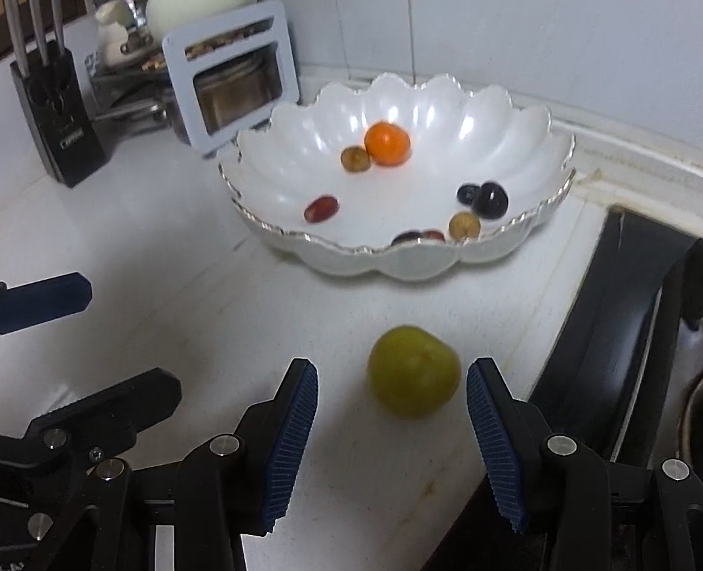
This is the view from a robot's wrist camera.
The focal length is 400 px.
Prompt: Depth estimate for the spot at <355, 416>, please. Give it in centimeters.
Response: 21.5 cm.

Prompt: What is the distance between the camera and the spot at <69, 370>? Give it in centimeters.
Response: 26.0 cm.

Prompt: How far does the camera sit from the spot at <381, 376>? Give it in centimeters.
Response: 19.2 cm.

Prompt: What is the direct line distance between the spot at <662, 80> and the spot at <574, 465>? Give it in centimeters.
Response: 36.3 cm.

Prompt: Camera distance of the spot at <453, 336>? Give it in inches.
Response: 9.5 in.

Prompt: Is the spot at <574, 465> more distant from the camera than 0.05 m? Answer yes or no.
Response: Yes.

